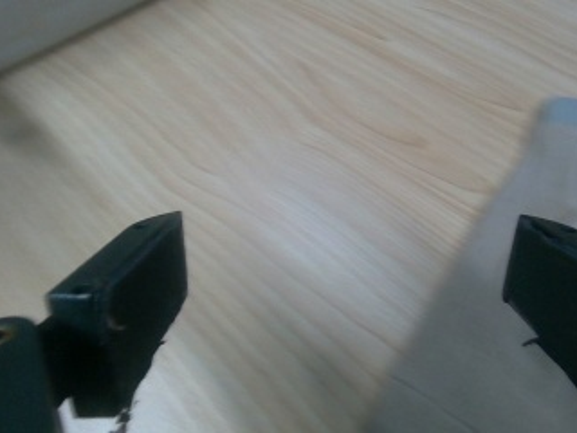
farther from viewpoint pixel (244, 367) vs pixel (146, 305): pixel (244, 367)
pixel (206, 345) depth value (cm): 16.1
pixel (514, 168) to pixel (476, 213) dist (cm): 3.8
pixel (184, 55)/pixel (514, 168) farther from lens: pixel (184, 55)
distance from camera to pixel (476, 213) (cm): 18.6
